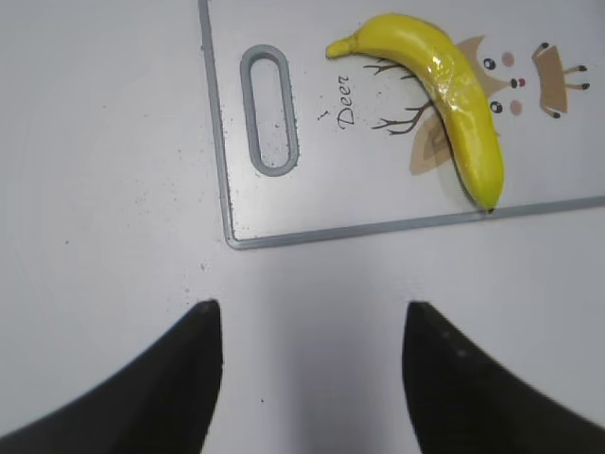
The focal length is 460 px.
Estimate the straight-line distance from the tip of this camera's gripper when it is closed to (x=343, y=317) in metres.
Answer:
0.271

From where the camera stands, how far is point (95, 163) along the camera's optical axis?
0.388m

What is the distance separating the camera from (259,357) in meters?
0.380

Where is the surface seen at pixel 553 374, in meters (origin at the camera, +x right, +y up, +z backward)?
(0.204, -0.132, -0.385)

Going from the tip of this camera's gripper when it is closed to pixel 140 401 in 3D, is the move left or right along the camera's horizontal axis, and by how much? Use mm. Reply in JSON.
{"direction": "left", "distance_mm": 28}

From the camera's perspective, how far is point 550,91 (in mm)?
398

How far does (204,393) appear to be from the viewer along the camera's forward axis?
0.337ft

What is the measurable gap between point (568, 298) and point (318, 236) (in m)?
0.215

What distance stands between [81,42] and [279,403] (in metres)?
0.342

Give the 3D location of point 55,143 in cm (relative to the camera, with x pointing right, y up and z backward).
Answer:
(-20.7, 5.8, -38.9)

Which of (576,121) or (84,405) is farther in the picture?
(576,121)

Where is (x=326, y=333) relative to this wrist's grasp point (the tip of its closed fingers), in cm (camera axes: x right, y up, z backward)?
(1.6, -6.6, -26.3)

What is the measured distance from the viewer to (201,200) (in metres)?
0.388

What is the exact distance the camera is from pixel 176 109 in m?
0.393

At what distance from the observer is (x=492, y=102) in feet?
1.299

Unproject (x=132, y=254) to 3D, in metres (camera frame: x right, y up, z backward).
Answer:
(-0.142, -0.034, -0.384)

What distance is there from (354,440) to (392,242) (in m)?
0.162

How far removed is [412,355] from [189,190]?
0.308 metres

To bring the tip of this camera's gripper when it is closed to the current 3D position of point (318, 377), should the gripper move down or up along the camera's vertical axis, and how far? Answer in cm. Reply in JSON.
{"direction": "down", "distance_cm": 10.2}

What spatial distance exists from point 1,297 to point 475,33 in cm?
45.0

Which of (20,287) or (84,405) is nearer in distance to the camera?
(84,405)

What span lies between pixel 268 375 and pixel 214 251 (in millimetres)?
111

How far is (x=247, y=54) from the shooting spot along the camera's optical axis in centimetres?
39.1

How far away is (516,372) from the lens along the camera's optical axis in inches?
15.12
